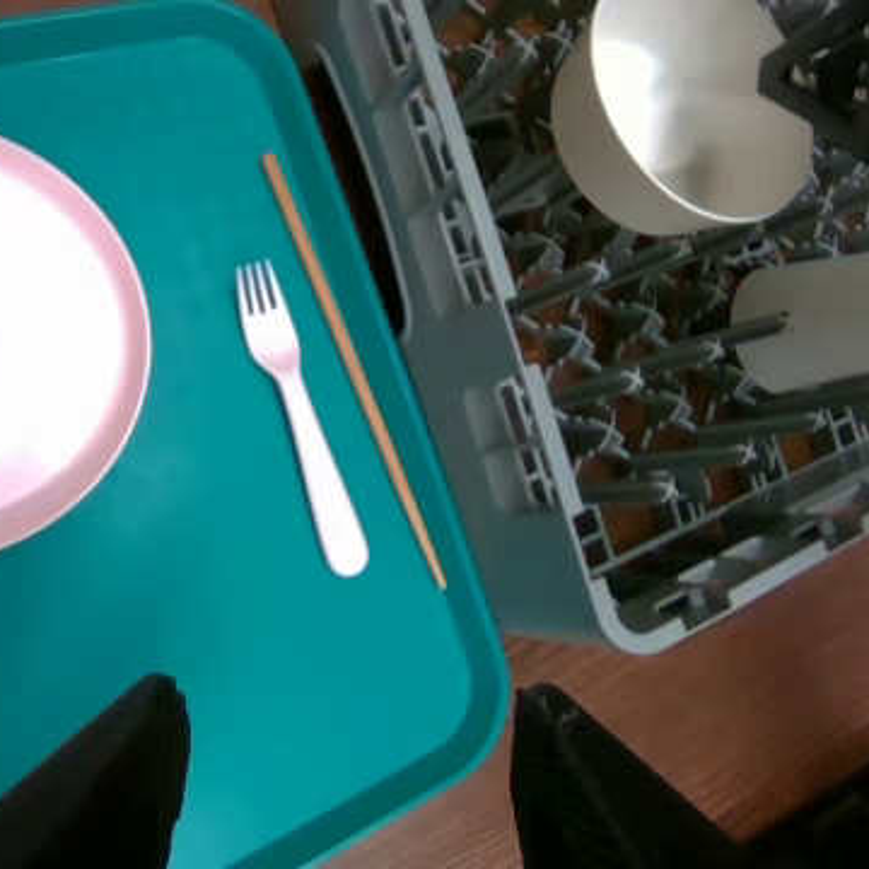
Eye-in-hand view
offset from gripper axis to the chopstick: 4.1 cm left, 2.3 cm up
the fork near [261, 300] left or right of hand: Left
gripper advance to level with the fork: 30.6 cm
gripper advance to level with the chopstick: 34.7 cm
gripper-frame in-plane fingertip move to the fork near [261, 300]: 4.4 cm left, 3.8 cm down
